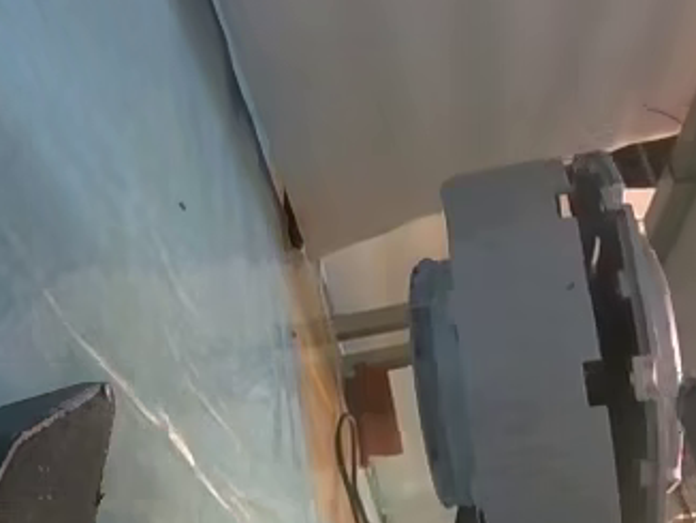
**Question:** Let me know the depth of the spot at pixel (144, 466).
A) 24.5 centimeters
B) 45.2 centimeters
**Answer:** A) 24.5 centimeters

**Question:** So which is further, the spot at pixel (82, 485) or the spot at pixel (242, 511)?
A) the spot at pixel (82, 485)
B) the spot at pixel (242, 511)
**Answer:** B) the spot at pixel (242, 511)

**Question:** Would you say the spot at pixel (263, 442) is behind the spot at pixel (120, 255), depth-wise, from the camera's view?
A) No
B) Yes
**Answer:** B) Yes

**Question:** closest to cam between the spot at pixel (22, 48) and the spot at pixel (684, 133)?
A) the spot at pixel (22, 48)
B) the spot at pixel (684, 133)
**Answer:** A) the spot at pixel (22, 48)

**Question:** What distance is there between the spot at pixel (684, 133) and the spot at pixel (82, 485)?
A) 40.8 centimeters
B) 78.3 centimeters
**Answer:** B) 78.3 centimeters

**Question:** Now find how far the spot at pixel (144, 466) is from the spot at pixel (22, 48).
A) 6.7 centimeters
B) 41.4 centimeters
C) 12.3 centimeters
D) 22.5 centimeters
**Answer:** C) 12.3 centimeters

